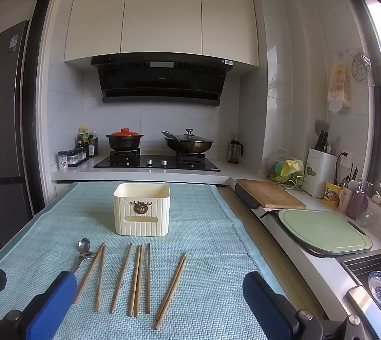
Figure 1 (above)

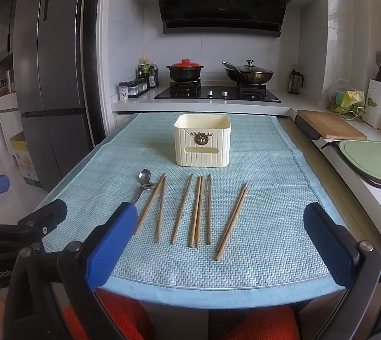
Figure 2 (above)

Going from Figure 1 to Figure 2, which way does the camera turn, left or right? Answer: Left.
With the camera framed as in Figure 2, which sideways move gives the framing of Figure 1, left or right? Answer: Right.
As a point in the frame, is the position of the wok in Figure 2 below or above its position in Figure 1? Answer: Above.
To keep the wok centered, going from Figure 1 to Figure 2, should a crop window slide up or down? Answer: Up.
